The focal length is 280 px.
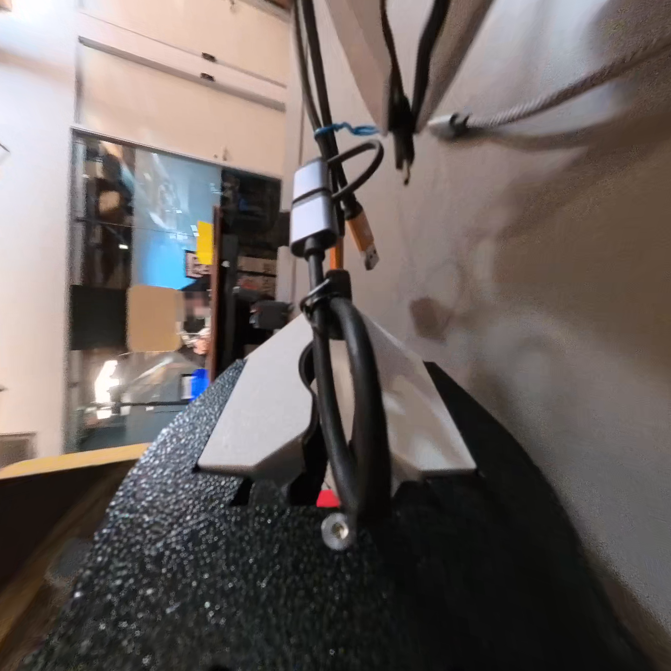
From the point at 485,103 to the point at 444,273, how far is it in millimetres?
70

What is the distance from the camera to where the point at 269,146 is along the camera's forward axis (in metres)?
3.79

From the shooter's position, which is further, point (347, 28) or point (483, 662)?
point (347, 28)

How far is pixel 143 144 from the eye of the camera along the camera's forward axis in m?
3.20

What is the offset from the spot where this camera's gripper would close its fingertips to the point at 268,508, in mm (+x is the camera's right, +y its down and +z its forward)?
(-13, 48, -99)

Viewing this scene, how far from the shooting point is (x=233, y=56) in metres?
3.54

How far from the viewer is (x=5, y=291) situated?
2856mm

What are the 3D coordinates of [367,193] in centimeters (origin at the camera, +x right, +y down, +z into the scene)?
(2.4, -10.8, 21.5)

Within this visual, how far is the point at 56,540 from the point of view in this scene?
314mm

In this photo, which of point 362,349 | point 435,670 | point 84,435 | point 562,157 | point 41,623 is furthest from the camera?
point 84,435

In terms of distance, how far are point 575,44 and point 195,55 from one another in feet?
16.28

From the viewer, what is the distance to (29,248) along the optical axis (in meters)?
2.91

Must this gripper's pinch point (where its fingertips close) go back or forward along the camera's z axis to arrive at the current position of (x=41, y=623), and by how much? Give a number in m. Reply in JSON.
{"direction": "forward", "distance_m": 0.136}

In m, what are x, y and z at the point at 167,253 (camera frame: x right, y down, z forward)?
(-2.048, -0.999, 3.433)

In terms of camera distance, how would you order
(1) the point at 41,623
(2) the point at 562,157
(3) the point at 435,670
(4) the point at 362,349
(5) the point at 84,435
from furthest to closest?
(5) the point at 84,435
(1) the point at 41,623
(2) the point at 562,157
(4) the point at 362,349
(3) the point at 435,670

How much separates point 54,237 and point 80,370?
4.801ft

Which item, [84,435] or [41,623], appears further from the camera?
[84,435]

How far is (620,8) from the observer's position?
77 mm

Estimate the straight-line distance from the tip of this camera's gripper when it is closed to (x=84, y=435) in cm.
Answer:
441.2

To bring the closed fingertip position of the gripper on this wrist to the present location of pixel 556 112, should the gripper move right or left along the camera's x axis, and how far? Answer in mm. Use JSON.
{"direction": "right", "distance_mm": 71}

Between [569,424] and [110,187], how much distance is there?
4.42 m

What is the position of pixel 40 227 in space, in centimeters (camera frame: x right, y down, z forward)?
(-307.8, -112.4, 293.6)

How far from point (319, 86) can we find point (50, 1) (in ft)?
17.18

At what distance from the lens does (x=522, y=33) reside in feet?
0.34

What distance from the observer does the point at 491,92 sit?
0.11m

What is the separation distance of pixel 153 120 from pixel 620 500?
4.67 metres

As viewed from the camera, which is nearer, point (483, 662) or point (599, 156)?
point (483, 662)
